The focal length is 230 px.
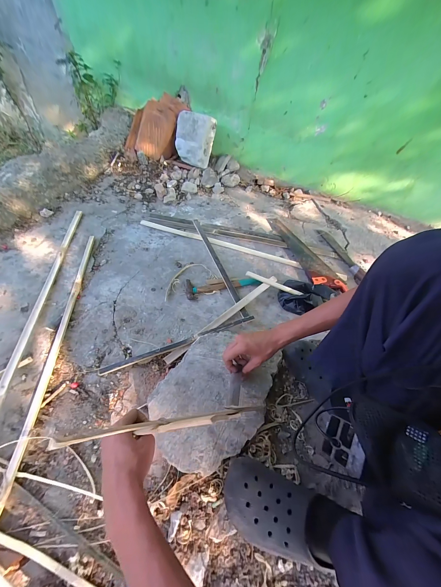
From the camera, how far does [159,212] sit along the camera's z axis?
3.632 feet

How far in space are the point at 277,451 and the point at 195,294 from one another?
0.498m

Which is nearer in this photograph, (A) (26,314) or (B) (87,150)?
(A) (26,314)

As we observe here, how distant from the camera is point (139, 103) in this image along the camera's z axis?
160.3cm

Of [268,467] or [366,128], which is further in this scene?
[366,128]

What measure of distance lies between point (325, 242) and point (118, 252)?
0.886 m

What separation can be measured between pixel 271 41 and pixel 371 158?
64.5cm

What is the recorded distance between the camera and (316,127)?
1070 millimetres

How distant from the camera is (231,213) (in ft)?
3.734

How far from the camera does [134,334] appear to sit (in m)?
0.674

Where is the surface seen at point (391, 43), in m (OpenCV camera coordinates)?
(0.596, -0.875, 0.792)

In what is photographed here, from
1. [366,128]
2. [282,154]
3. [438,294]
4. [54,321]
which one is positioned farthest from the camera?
[282,154]

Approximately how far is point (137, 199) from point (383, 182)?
1209mm

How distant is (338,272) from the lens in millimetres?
896

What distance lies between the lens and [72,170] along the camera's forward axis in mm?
1161

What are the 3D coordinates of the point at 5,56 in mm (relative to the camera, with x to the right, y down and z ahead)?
(-1638, -1811, 1725)

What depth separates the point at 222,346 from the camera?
61.5 cm

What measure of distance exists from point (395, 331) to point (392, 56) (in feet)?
3.619

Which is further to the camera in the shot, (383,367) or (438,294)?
(383,367)

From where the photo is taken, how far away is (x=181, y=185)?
3.994 ft

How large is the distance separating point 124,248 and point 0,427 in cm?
65.0

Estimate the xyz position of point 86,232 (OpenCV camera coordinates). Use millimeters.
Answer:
(-565, -257, 955)

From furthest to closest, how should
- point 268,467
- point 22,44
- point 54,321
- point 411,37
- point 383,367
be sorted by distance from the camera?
point 22,44, point 411,37, point 54,321, point 268,467, point 383,367
